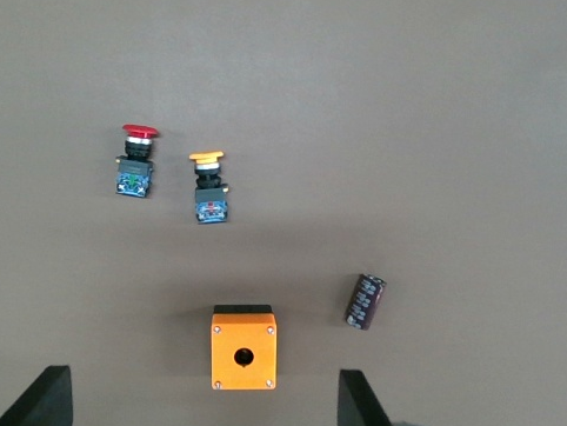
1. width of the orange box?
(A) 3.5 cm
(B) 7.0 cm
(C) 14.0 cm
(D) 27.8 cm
(B)
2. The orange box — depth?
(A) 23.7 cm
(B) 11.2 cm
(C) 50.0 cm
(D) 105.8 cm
(C)
